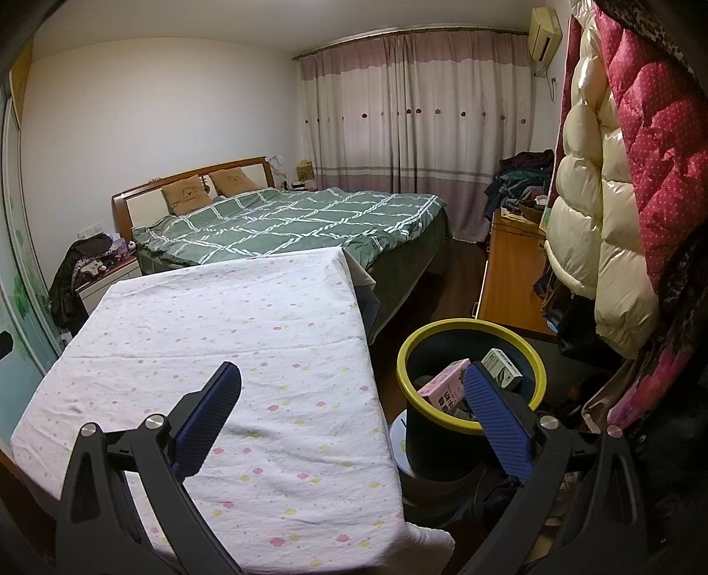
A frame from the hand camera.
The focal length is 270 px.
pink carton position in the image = (443, 387)
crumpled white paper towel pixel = Crumpled white paper towel not found
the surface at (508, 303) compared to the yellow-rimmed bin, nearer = The yellow-rimmed bin
